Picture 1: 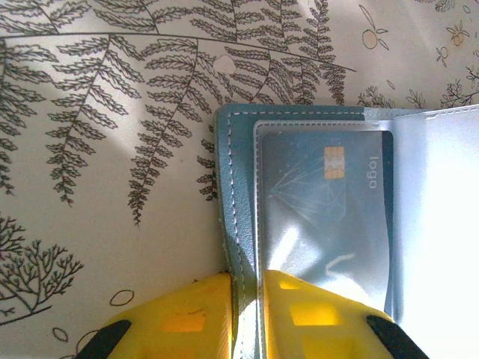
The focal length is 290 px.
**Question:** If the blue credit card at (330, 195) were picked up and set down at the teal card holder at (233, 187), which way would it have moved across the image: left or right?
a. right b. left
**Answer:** b

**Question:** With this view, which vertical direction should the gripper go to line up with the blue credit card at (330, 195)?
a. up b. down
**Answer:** a

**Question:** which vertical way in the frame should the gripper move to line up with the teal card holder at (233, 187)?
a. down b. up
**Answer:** b

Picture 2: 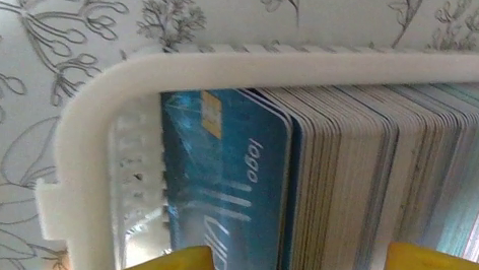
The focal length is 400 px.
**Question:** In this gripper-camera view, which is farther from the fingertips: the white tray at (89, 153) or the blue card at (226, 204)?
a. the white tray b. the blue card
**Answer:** a

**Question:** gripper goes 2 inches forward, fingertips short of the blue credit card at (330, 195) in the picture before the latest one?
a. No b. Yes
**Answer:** a

